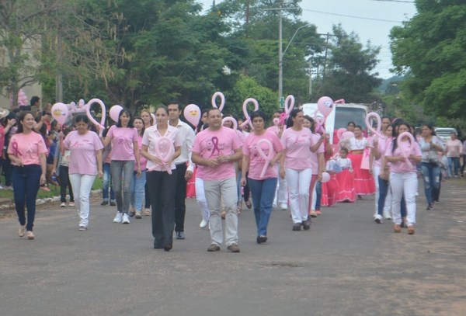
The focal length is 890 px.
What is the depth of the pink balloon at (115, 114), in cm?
1821.9
